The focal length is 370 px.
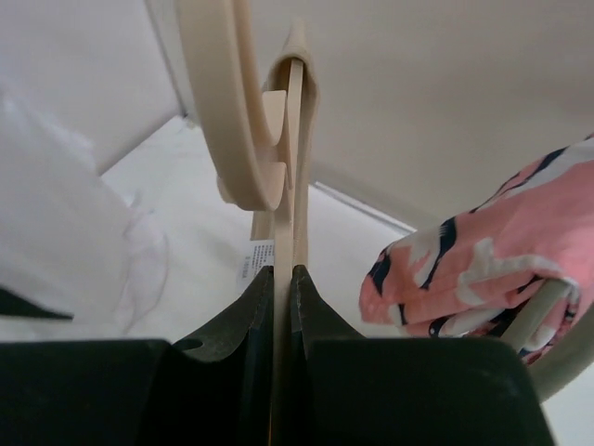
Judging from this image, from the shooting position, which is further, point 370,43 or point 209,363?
point 370,43

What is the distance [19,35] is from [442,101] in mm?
642

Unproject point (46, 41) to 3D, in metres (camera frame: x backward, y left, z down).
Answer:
(-0.596, 0.415, -0.303)

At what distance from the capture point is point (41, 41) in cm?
59.0

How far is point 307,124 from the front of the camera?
0.593ft

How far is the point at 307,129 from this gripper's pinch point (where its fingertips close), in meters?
0.073

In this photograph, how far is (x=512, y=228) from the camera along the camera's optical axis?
19.8 cm

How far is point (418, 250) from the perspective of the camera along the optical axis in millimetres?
281

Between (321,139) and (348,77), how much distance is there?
0.159m

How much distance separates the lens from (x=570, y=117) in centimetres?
41.2

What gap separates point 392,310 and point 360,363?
0.910ft

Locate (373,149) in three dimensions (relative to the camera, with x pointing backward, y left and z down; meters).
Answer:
(-0.634, -0.129, -0.132)

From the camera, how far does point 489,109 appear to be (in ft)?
1.511

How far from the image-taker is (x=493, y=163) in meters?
0.514

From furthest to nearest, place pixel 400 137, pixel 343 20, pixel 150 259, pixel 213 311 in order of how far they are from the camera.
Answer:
pixel 150 259 → pixel 213 311 → pixel 400 137 → pixel 343 20

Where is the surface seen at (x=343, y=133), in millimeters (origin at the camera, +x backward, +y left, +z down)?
(-648, -79, -163)

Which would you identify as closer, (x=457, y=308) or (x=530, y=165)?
(x=457, y=308)

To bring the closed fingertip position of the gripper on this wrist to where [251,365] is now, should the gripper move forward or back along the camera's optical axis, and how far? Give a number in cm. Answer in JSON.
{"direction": "back", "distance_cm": 8.9}

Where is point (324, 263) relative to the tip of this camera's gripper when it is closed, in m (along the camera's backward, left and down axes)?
(-0.520, -0.052, 0.049)

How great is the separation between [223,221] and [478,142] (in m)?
0.465

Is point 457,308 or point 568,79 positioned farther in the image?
point 568,79

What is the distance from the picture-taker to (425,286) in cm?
24.7

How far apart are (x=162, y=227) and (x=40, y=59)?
1.123 ft

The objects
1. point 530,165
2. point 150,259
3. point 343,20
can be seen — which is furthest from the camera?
point 150,259

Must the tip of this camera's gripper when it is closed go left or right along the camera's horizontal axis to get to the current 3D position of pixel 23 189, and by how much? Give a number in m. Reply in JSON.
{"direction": "left", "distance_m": 0.278}

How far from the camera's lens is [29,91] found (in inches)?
24.10
